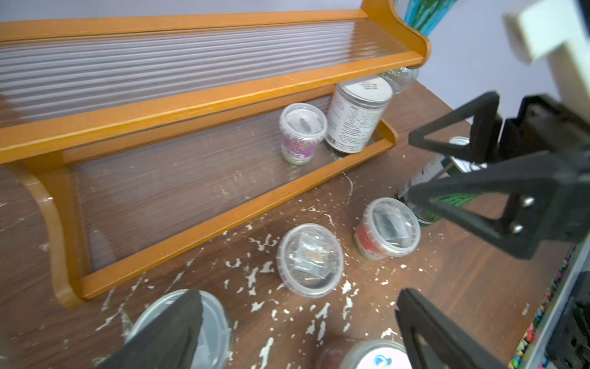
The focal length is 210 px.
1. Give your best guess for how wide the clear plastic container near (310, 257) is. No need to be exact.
3in.
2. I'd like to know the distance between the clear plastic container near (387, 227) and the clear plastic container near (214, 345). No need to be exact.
8in.
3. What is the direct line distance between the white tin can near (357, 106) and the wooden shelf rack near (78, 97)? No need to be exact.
11in.
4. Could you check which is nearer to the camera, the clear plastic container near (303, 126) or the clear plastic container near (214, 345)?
The clear plastic container near (214, 345).
